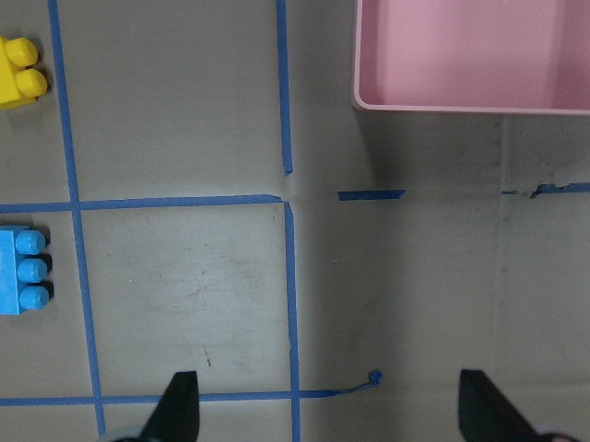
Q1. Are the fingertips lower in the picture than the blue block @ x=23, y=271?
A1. yes

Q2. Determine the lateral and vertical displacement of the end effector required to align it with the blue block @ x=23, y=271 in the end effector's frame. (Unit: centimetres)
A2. 31.5 centimetres to the left and 2.9 centimetres down

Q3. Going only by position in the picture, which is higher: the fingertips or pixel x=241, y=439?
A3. the fingertips

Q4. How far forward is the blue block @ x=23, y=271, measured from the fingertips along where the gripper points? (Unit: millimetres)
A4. approximately 308 millimetres

